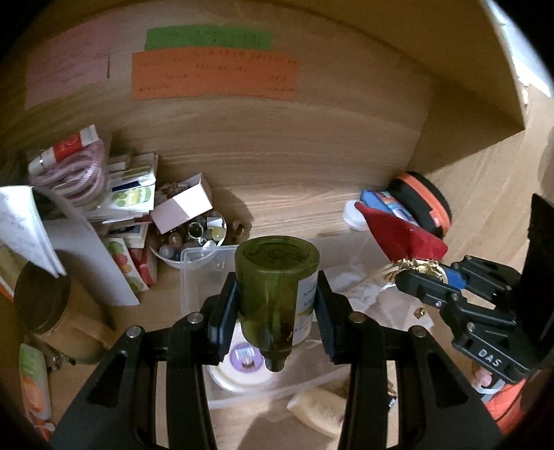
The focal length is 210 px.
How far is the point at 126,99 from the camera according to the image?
16.8 centimetres

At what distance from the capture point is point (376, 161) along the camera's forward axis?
0.376 metres

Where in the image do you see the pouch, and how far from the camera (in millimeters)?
(398, 235), 132 millimeters

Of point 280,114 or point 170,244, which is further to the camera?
point 280,114

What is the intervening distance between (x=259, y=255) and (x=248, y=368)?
0.374ft

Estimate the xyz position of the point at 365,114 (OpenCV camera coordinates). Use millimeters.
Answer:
(146, -180, 297)

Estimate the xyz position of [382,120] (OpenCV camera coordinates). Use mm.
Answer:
(189, -184, 313)

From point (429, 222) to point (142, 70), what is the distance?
49.1cm

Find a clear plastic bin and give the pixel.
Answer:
[194,263]

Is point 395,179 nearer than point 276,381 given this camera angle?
No

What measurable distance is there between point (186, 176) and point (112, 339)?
9.49 inches

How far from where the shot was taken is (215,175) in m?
0.288

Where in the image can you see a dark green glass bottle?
(277, 288)

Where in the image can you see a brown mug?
(45, 304)

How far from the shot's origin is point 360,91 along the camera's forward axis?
0.867ft

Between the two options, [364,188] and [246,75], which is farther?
[364,188]

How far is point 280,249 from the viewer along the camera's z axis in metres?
0.106

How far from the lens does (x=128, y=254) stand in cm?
18.0

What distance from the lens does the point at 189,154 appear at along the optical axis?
0.829 ft

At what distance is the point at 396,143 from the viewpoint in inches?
14.15

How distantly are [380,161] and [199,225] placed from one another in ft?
1.163
